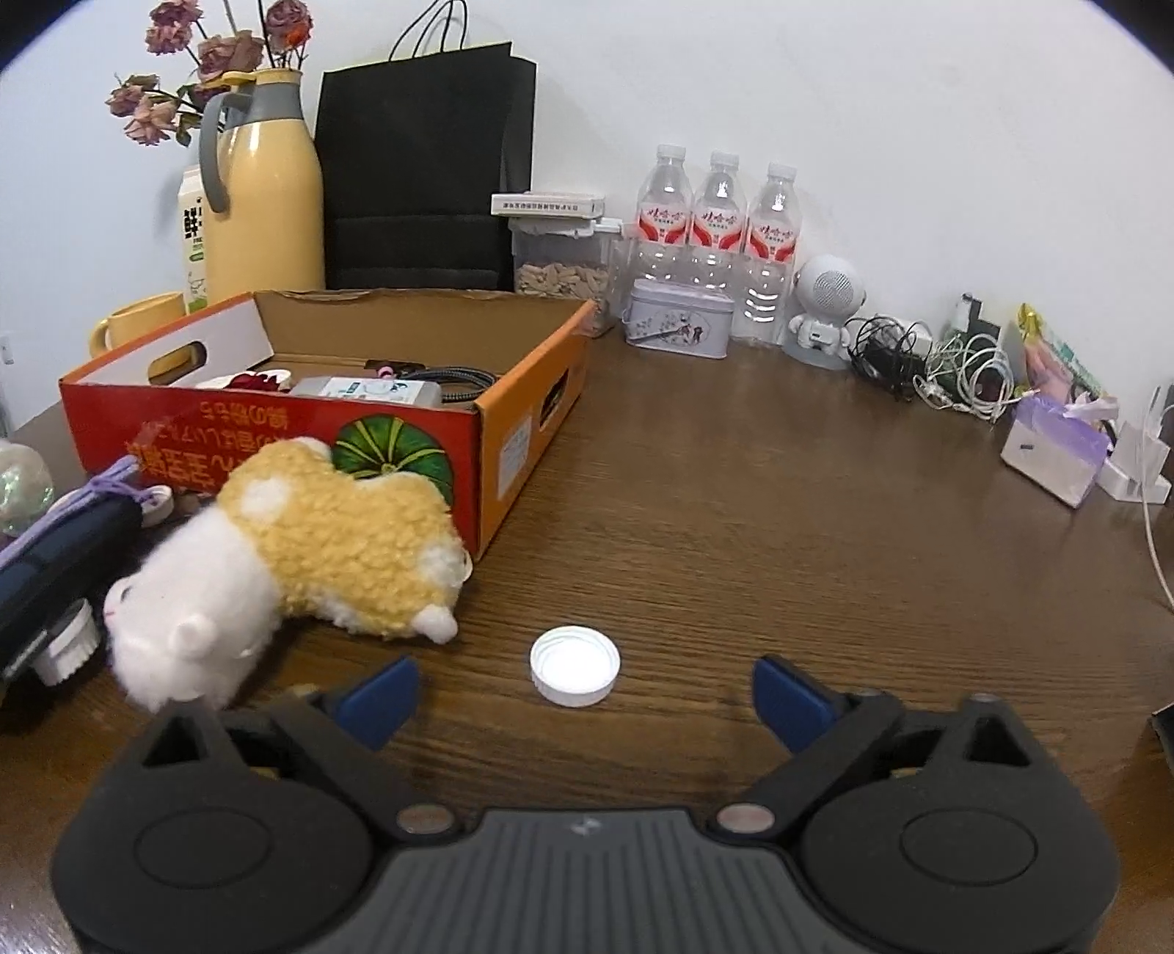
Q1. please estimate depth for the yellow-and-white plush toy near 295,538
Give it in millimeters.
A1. Looks like 158 mm.

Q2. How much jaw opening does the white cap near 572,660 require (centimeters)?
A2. I'd say 3.0 cm.

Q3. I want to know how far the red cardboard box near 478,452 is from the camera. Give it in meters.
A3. 0.200 m or so.

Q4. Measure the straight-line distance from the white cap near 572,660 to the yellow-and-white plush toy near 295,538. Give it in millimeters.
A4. roughly 100 mm

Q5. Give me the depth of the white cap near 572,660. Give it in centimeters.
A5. 18.0 cm from the camera.

